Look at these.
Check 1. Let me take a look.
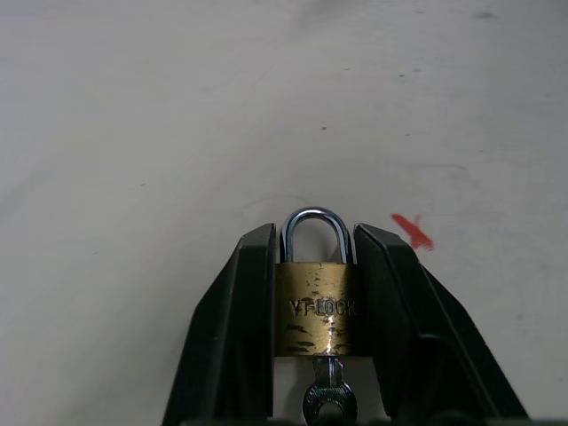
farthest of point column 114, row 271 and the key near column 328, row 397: Point column 114, row 271
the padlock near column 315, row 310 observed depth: 9 cm
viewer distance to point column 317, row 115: 13 cm
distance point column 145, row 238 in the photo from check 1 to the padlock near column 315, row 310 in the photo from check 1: 6 cm
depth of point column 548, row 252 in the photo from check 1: 11 cm
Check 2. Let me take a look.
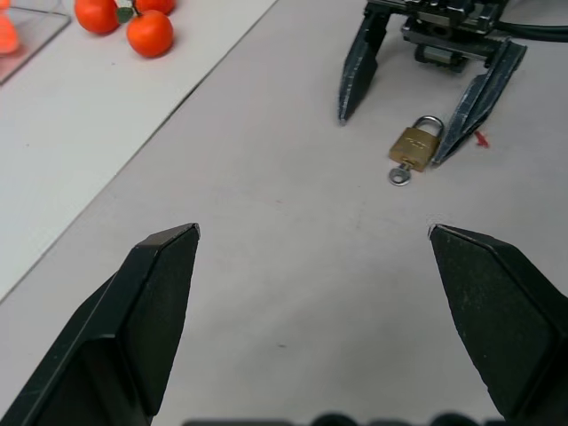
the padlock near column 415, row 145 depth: 21 cm
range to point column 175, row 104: 28 cm
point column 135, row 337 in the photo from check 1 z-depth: 9 cm
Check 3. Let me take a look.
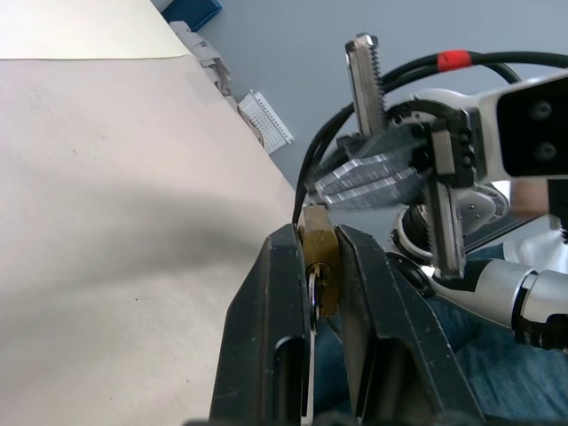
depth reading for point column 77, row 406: 16 cm
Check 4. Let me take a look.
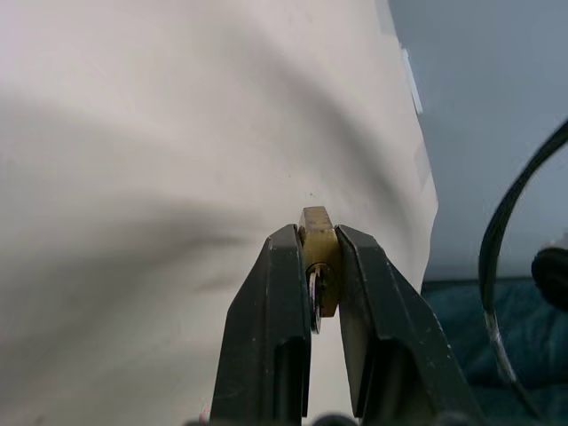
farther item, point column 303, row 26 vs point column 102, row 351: Point column 303, row 26
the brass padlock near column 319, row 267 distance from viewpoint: 9 cm
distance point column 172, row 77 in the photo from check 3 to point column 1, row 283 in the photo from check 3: 39 cm
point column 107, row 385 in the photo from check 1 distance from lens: 9 cm
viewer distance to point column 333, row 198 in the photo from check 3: 13 cm
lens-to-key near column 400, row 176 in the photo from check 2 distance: 21 cm
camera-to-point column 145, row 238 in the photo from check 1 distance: 11 cm
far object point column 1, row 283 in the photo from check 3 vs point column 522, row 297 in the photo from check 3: Point column 522, row 297 in the photo from check 3
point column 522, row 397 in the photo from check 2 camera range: 7 cm
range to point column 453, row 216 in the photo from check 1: 11 cm
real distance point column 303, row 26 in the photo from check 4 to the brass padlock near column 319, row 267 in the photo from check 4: 22 cm
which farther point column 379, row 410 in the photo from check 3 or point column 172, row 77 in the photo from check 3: Point column 172, row 77 in the photo from check 3
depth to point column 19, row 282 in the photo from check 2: 23 cm
